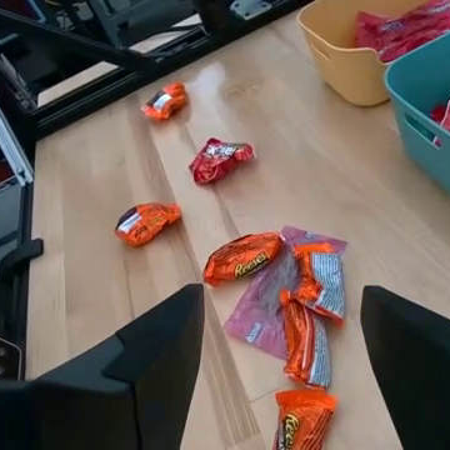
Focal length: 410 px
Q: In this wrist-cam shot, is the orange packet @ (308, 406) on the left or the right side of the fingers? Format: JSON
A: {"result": "right"}
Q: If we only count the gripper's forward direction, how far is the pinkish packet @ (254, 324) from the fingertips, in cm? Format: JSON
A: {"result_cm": 17.8}
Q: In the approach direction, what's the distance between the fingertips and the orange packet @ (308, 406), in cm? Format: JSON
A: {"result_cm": 10.5}
